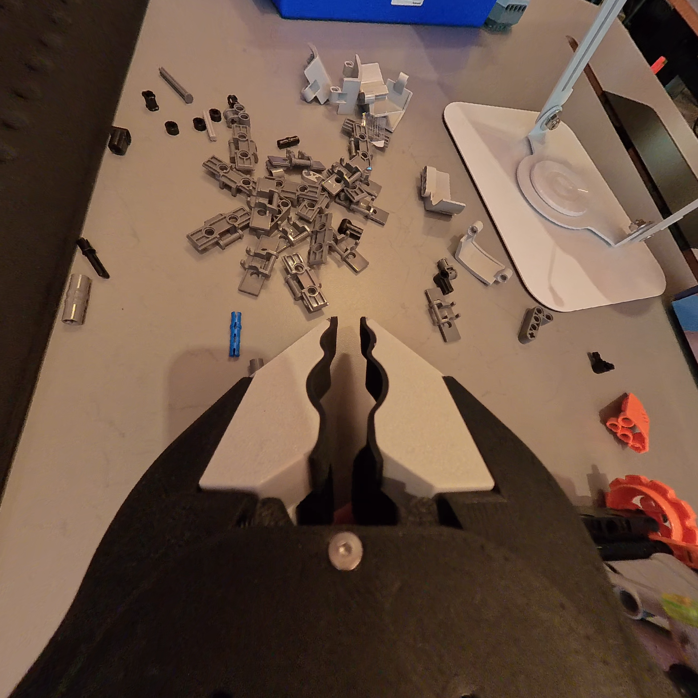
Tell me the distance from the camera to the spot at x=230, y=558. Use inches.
1.9
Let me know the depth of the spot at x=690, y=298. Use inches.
9.5
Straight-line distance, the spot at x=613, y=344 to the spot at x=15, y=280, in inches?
14.1
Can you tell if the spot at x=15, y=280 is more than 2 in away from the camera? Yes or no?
yes
